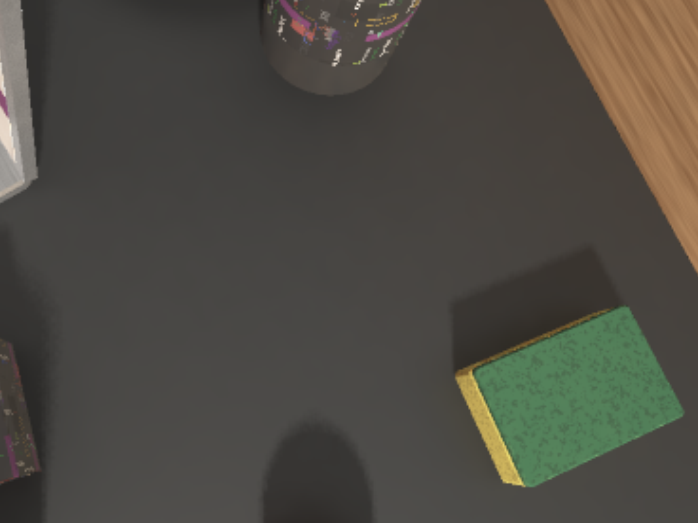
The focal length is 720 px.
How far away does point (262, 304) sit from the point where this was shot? approximately 420 mm
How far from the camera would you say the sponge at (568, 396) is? approximately 412 mm
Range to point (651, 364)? approximately 426 mm
